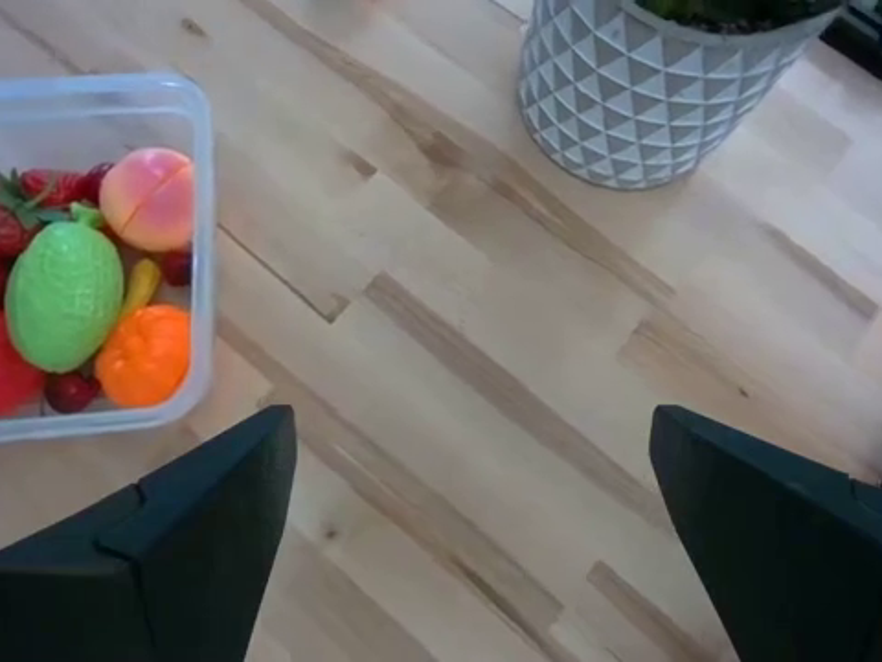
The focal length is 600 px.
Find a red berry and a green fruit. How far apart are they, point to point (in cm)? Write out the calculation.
Red berry: pixel (72, 388), depth: about 28.7 cm
Green fruit: pixel (63, 295), depth: about 25.7 cm
Offset across the image: about 4.6 cm
Depth offset = 28.7 - 25.7 = 3.0 cm
Straight-line distance = sqrt(offset across the image^2 + depth offset^2) = sqrt(4.6^2 + 3.0^2) = 5.5 cm
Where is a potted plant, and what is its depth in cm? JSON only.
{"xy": [647, 72], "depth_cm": 26.6}
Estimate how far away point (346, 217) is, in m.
0.344
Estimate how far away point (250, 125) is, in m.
0.357
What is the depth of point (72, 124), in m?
0.318
